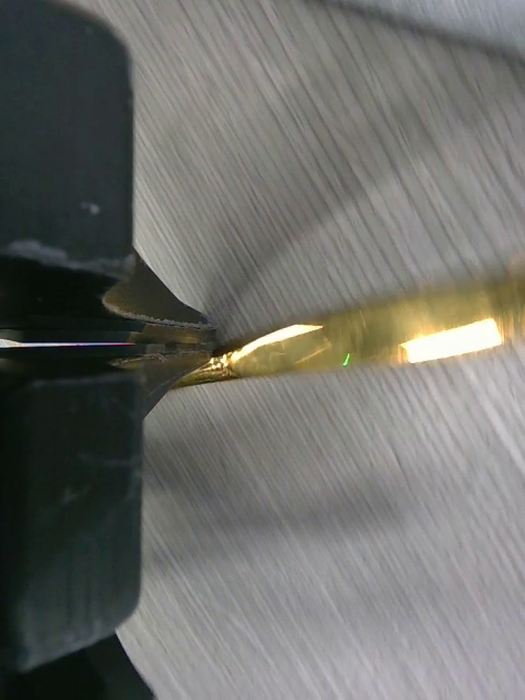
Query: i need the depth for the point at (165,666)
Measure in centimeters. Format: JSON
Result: {"answer_cm": 23.2}
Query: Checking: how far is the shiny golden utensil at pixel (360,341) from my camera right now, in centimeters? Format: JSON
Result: {"answer_cm": 13.0}
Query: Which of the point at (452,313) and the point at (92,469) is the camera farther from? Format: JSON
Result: {"answer": "point at (452,313)"}
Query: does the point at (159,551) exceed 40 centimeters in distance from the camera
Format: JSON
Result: {"answer": false}
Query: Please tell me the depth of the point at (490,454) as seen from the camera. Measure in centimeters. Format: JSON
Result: {"answer_cm": 12.4}
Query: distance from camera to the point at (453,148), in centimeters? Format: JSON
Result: {"answer_cm": 10.6}
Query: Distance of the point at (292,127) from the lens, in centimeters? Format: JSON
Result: {"answer_cm": 12.1}
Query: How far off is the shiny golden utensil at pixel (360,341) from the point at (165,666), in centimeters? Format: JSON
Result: {"answer_cm": 21.8}
